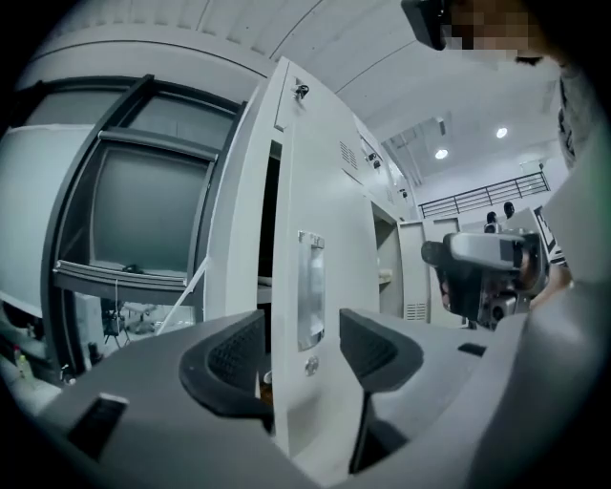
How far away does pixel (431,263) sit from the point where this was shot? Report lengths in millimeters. Depth: 130 mm.
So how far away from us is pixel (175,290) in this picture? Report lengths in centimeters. Maybe 52.1 cm.
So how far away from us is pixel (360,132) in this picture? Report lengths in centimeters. Roughly 44.8 cm from the viewpoint.
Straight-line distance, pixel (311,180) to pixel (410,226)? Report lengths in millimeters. 488 mm or so.
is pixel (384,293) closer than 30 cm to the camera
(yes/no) No.
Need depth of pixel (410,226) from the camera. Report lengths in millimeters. I'd estimate 490 mm.
